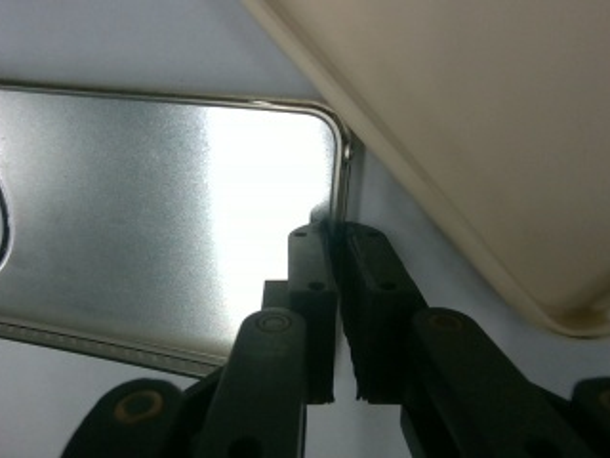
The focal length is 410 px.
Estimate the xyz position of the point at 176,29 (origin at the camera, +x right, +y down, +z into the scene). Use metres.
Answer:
(-0.032, -0.049, 0.100)

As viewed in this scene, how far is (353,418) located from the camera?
4.84 inches

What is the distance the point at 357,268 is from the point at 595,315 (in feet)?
0.204

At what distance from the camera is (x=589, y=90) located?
0.085 m

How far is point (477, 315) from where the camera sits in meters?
0.105

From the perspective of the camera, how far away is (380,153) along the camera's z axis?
93 mm

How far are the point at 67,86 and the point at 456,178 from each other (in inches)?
4.13

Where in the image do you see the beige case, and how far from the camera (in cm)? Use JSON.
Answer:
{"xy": [513, 123], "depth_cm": 9.0}

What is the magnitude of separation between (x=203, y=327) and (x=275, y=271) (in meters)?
0.035

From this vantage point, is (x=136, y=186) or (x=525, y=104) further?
(x=136, y=186)

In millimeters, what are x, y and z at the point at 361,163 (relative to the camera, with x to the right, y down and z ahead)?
(13, -15, 98)

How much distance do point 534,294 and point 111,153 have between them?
117mm

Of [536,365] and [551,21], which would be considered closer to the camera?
[551,21]

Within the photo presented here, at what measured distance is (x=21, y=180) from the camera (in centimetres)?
12.4

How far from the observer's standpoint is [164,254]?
0.395ft

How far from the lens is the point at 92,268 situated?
128 mm

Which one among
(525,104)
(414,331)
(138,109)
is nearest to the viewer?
(414,331)

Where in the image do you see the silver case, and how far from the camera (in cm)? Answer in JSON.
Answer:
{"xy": [132, 191], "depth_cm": 11.7}

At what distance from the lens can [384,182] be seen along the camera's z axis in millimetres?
98
